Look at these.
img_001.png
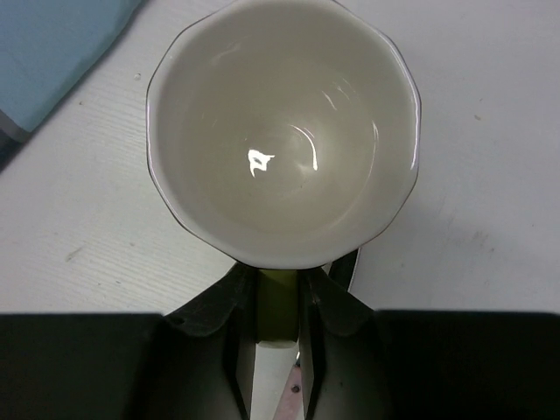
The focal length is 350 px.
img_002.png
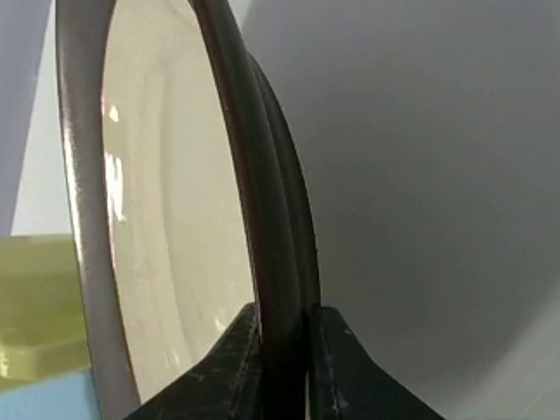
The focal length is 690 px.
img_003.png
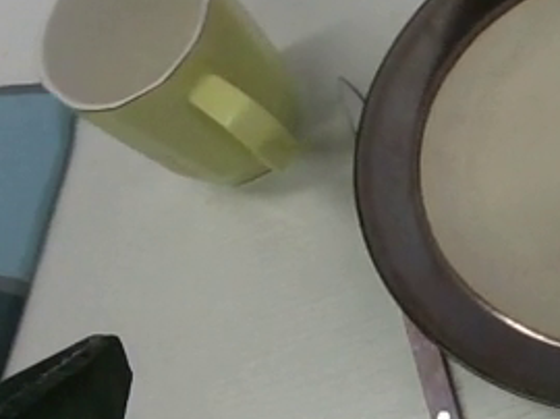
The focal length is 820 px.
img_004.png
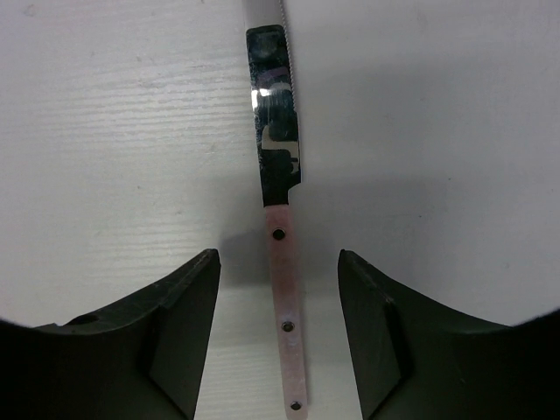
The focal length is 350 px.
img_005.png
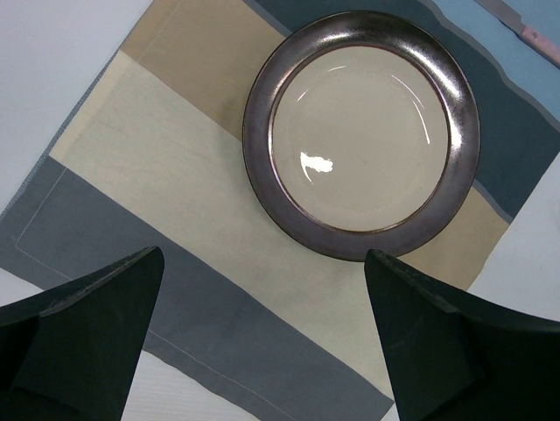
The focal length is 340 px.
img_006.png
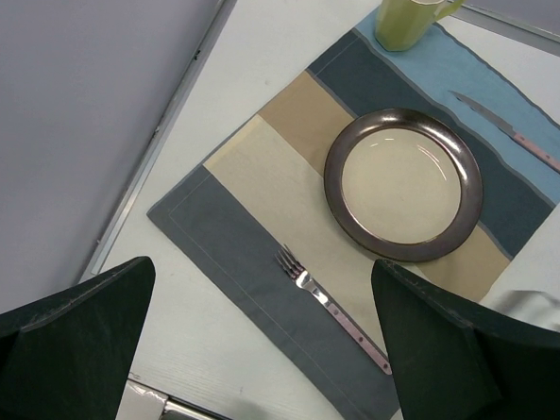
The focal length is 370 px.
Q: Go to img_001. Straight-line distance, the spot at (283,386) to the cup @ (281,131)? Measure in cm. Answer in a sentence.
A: The Euclidean distance from the spot at (283,386) to the cup @ (281,131) measures 17.2 centimeters.
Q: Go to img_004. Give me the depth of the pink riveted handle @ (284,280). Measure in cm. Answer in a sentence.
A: The z-distance from the camera to the pink riveted handle @ (284,280) is 15.7 centimeters.
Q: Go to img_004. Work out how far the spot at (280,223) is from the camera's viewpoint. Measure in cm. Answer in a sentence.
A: The distance from the camera to the spot at (280,223) comes out to 15.0 centimeters.
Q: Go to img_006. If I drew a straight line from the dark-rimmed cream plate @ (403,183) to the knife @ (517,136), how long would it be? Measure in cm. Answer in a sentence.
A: Between the dark-rimmed cream plate @ (403,183) and the knife @ (517,136), the distance is 20.8 centimeters.
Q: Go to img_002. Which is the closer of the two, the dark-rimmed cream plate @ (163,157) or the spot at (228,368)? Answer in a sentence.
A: Checking the dark-rimmed cream plate @ (163,157) against the spot at (228,368), the one with less depth is the spot at (228,368).
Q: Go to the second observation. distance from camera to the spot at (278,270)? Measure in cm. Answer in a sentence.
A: The camera sees the spot at (278,270) at a depth of 11.5 centimeters.
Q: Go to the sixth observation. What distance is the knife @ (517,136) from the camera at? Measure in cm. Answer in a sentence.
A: The z-distance from the camera to the knife @ (517,136) is 56.4 centimeters.
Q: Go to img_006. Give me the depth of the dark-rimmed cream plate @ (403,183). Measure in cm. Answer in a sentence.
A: The distance from the camera to the dark-rimmed cream plate @ (403,183) comes out to 52.2 centimeters.
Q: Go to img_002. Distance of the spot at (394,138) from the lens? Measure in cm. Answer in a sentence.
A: In camera coordinates, the spot at (394,138) has a depth of 23.3 centimeters.
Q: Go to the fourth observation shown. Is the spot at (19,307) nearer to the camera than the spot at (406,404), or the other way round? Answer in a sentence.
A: From the camera's viewpoint, the closer of the spot at (406,404) and the spot at (19,307) is the spot at (406,404).
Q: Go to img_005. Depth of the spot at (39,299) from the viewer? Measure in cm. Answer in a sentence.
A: Relative to the camera, the spot at (39,299) sits at a depth of 8.9 centimeters.
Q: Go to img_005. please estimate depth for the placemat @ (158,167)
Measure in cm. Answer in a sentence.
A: In camera coordinates, the placemat @ (158,167) has a depth of 30.5 centimeters.
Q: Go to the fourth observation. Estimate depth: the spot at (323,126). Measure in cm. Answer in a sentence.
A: The camera sees the spot at (323,126) at a depth of 14.2 centimeters.
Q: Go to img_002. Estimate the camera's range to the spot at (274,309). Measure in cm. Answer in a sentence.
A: From where the picture was taken, the spot at (274,309) is about 11.4 centimeters away.
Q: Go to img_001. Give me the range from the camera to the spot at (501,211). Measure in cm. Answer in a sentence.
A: The range from the camera to the spot at (501,211) is 21.6 centimeters.
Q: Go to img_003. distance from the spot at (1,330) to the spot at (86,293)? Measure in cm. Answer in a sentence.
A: The actual distance between the spot at (1,330) and the spot at (86,293) is close to 5.3 centimeters.
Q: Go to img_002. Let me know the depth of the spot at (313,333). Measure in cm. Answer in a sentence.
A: Seen from the camera, the spot at (313,333) lies at a depth of 12.5 centimeters.
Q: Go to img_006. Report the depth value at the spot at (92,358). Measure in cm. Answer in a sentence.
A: The distance from the camera to the spot at (92,358) comes out to 9.8 centimeters.
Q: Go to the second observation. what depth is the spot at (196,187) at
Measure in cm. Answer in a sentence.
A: The distance between the lens and the spot at (196,187) is 21.1 centimeters.
